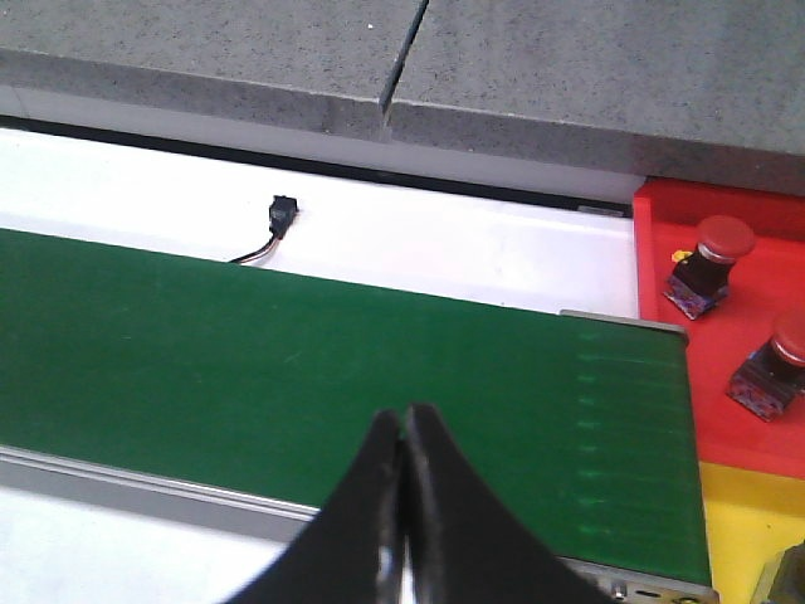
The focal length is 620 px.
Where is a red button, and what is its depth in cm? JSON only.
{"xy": [725, 235], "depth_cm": 42.9}
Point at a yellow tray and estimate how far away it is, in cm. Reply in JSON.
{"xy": [752, 508], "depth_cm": 38.3}
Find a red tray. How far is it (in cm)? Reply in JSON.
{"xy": [767, 279], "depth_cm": 50.5}
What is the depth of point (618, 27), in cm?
56.8
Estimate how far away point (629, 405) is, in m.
0.36
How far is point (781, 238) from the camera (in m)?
0.53
